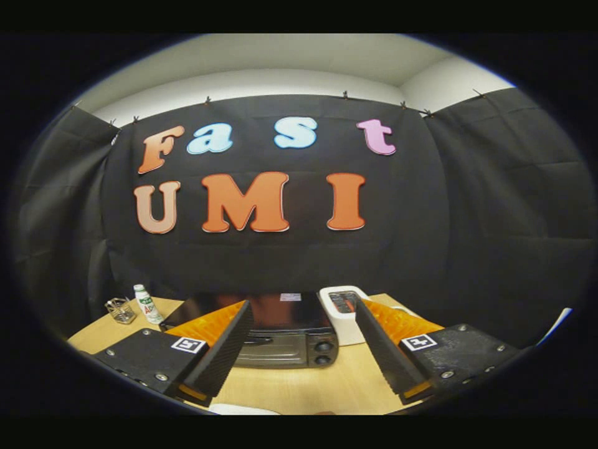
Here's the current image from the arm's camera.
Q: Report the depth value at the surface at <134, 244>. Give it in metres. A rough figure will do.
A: 0.81 m
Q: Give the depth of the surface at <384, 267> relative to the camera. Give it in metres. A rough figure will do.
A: 0.85 m
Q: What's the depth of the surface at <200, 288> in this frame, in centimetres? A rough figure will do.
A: 82 cm
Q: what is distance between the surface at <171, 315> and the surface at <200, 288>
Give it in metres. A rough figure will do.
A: 0.51 m
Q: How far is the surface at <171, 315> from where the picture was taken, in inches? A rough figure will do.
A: 14 in
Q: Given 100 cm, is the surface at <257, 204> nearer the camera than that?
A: yep
